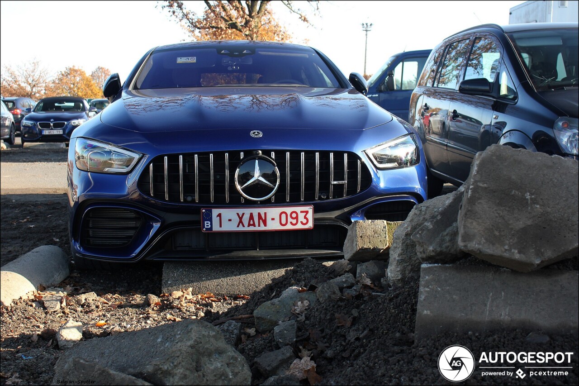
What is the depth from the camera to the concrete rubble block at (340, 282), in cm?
287.5
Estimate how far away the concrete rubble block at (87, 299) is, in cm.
339.6
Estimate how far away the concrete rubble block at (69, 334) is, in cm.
277.4
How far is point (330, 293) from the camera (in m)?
2.729
